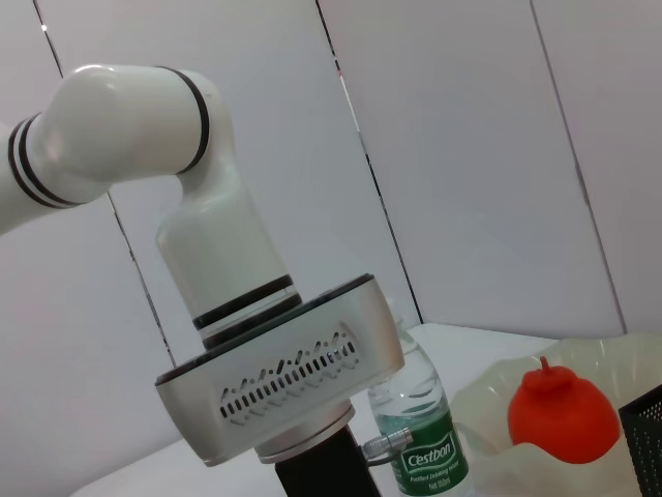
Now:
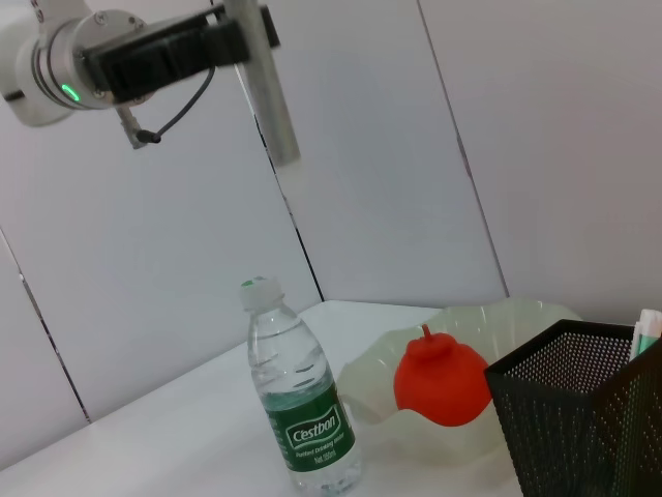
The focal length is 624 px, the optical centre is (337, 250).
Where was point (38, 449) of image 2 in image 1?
[153, 452]
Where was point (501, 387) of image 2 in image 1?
[635, 428]
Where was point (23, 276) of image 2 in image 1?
[147, 289]
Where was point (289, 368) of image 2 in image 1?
[405, 392]
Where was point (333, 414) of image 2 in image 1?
[448, 441]
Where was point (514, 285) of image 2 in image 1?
[633, 318]
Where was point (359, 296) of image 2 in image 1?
[461, 321]
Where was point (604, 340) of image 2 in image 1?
out of view
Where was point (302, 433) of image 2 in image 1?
[417, 458]
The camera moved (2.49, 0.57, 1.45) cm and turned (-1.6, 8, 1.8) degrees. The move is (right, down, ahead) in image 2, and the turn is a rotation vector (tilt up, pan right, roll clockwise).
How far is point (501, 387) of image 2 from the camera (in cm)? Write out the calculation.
Same point in image 1: (635, 428)
Lens distortion: small
Without the rotation = (635, 428) rotated by (1.6, -8, -1.8) degrees = (537, 393)
Parallax in x = 537 − 501 = 36 px
Pixels from centre = 537 − 337 = 200 px
Depth = (focal length × move right − pixels from centre × move ahead) ÷ parallax = (624 × 2.49 − 200 × 1.45) ÷ 36 = (1553.76 − 290) ÷ 36 = 1263.76 ÷ 36 = 35.1 cm
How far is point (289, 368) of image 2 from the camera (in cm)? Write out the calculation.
Same point in image 1: (405, 392)
Lens distortion: small
Without the rotation = (405, 392) rotated by (1.6, -8, -1.8) degrees = (322, 372)
Parallax in x = 322 − 289 = 33 px
Pixels from centre = 322 − 337 = -15 px
Depth = (focal length × move right − pixels from centre × move ahead) ÷ parallax = (624 × 2.49 − (-15) × 1.45) ÷ 33 = (1553.76 − (-21.75)) ÷ 33 = 1575.51 ÷ 33 = 47.7 cm
